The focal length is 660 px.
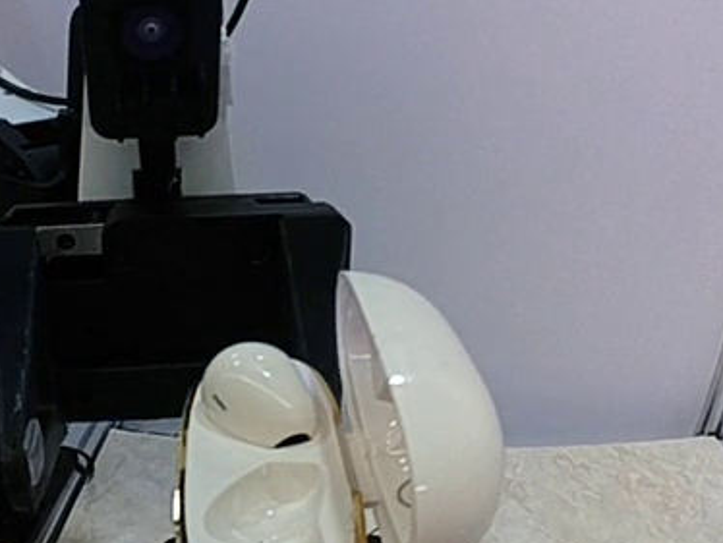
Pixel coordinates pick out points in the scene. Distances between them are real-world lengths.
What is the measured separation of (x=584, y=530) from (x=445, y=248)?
1.025 feet

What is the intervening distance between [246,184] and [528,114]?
28.8 centimetres

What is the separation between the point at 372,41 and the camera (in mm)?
595

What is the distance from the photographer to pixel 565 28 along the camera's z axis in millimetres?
599

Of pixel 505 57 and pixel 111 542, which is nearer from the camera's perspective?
pixel 111 542

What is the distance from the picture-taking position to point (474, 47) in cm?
60.2

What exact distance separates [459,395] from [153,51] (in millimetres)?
127

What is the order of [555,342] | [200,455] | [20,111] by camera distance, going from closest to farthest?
[200,455], [20,111], [555,342]

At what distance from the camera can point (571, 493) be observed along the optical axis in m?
0.623

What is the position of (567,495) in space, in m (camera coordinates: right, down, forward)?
(0.210, 0.224, 0.619)

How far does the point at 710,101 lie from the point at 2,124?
664mm

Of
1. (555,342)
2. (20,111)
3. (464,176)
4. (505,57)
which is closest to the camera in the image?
(20,111)

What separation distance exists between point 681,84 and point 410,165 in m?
0.306

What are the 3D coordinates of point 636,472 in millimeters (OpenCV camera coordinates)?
(302, 217, 655)

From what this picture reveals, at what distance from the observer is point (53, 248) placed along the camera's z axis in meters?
0.181

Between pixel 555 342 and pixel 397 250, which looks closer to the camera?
pixel 397 250

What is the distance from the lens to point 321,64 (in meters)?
0.599

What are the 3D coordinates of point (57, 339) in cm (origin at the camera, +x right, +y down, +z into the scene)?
(-9.4, 2.2, 18.9)

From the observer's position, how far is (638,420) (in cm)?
76.4

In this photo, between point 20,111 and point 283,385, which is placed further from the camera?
point 20,111

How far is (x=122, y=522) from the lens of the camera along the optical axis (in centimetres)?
52.8

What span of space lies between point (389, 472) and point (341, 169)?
577 mm

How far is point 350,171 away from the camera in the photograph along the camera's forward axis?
2.092 ft
